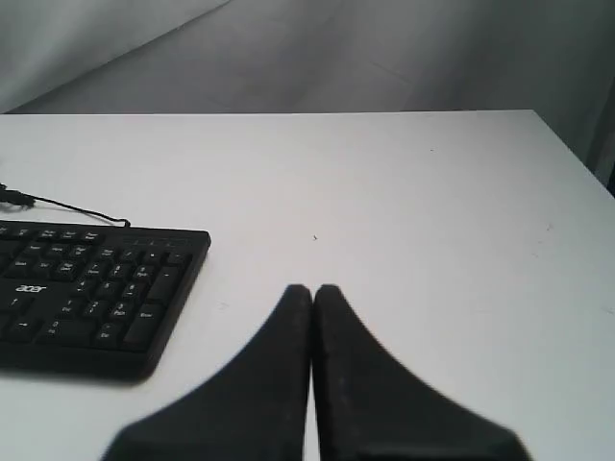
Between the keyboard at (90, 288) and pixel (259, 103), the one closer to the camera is the keyboard at (90, 288).
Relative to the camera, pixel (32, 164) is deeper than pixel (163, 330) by twenty-four centimetres.
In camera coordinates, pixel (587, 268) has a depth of thirty-nine centimetres.
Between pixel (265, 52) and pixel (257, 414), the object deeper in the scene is pixel (265, 52).
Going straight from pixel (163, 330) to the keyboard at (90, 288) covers seven centimetres.
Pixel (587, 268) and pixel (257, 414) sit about forty-one centimetres from each other.
